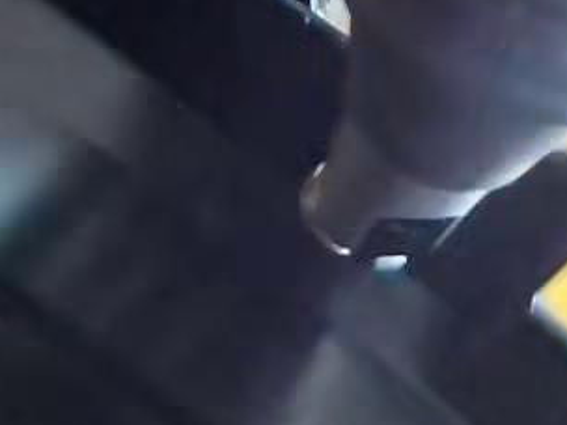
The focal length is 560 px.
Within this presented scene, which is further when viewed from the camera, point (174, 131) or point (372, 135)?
point (174, 131)

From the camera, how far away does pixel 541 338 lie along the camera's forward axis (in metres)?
0.083

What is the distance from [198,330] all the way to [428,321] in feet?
0.126

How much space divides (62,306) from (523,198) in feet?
0.254

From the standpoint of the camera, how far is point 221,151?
0.119m

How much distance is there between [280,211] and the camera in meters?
0.111

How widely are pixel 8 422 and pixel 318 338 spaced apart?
0.047 m

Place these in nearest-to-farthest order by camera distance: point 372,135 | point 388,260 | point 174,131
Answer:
point 372,135, point 388,260, point 174,131

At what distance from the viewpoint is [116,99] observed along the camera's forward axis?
0.130m

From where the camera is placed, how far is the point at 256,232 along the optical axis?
108mm

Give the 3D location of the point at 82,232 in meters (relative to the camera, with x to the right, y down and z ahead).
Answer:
(-0.037, 0.003, 0.115)

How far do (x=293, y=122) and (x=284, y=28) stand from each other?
0.059ft

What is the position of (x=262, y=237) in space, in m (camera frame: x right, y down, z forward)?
(-0.004, 0.004, 0.108)

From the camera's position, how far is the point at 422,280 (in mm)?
90

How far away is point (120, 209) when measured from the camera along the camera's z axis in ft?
0.385

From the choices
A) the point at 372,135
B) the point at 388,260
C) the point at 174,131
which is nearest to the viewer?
the point at 372,135

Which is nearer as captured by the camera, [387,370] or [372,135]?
[372,135]

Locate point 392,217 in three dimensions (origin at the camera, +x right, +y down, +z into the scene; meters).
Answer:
(0.013, 0.001, 0.065)

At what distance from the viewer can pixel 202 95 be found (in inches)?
4.72

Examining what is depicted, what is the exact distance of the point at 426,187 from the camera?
0.061 m

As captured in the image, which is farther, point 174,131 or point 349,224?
point 174,131

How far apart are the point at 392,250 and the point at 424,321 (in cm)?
2.6

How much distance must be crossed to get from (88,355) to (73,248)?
2.2cm
